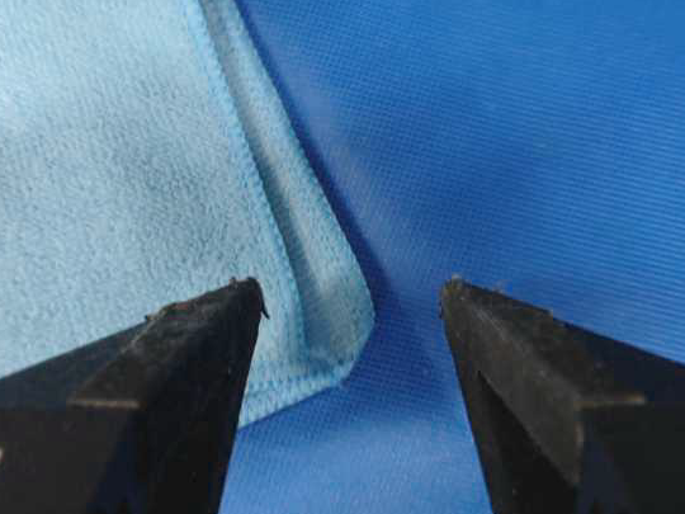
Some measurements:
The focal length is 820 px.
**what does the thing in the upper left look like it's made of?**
It looks like a soft, fuzzy terry or microfiber fabric.

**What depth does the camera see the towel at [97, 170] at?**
19.8 centimetres

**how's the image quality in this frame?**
It's a bit soft and low-res, but the main shapes are still easy to make out.

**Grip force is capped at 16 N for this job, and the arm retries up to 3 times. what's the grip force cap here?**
The grip force cap is 16 N.

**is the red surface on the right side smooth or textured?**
It's blue, not red, and finely textured.

